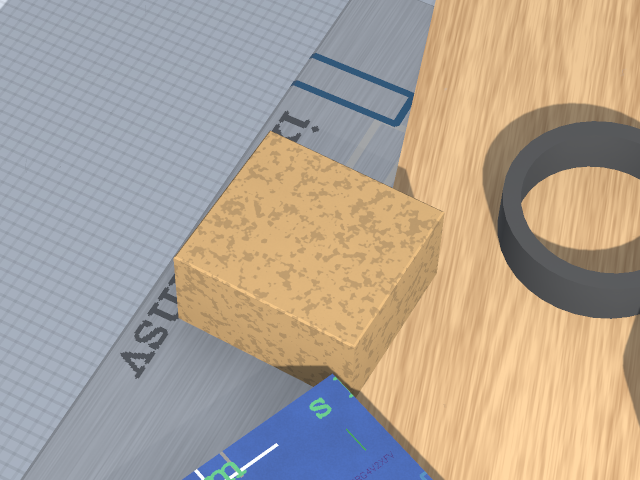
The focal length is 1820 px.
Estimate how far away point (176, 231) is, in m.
1.62
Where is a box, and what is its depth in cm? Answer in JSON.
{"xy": [308, 264], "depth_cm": 75.9}
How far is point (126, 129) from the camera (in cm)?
168.8
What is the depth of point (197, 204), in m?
1.64
